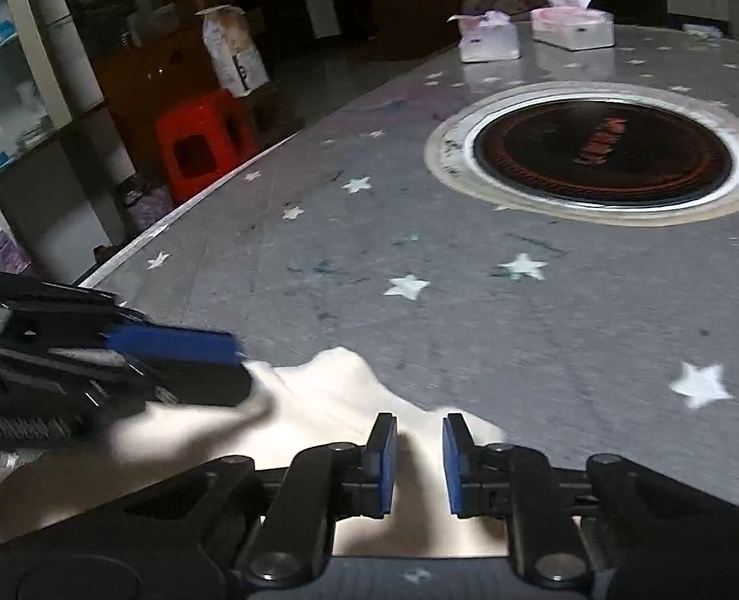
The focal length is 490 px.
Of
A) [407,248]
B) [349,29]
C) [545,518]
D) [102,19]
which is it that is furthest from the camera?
[349,29]

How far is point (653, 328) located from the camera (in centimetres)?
20.6

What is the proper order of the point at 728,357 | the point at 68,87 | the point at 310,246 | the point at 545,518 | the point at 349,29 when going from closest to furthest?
1. the point at 545,518
2. the point at 728,357
3. the point at 310,246
4. the point at 68,87
5. the point at 349,29

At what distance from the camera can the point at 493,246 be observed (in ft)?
0.940

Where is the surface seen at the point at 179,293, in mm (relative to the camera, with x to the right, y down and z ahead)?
(-140, -5, 337)

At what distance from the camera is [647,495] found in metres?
0.067

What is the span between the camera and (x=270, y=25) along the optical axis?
4.102 meters

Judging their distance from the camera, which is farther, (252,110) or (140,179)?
(252,110)

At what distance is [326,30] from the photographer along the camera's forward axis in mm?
4299

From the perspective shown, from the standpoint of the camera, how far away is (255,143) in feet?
6.752

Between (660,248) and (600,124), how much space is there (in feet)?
0.693

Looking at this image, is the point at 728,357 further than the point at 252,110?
No

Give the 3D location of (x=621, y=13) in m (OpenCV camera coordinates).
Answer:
(2.242, -2.681, 3.443)

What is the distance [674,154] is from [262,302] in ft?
1.138

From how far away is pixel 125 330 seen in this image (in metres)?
0.187

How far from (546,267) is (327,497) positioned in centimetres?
21.9

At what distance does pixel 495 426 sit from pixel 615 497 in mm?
127

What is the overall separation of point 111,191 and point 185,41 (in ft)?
2.739

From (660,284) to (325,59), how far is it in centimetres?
452.3

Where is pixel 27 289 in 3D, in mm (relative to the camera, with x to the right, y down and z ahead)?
(-159, -5, 184)

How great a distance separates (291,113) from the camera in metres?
2.422

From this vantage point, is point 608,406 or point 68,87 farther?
point 68,87

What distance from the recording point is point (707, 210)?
0.265 m
